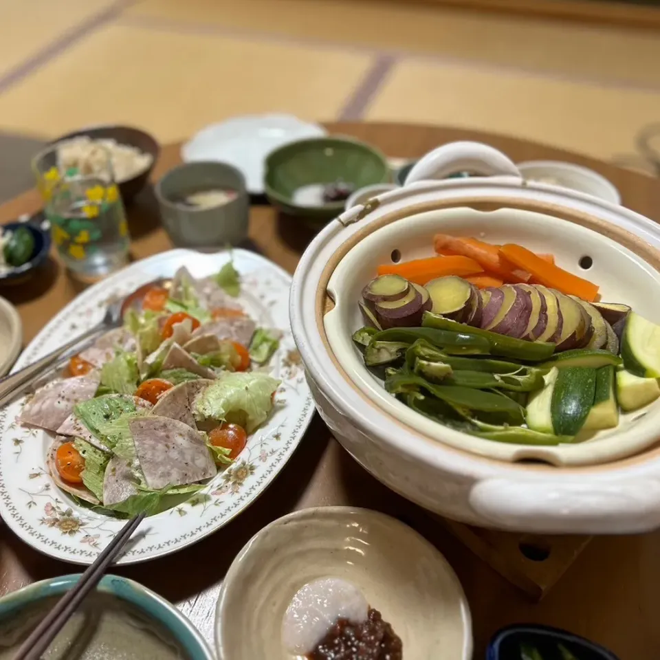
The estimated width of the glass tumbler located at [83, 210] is 73 mm.
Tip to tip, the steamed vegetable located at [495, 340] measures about 91 mm.
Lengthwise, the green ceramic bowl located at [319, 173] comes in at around 134 mm.
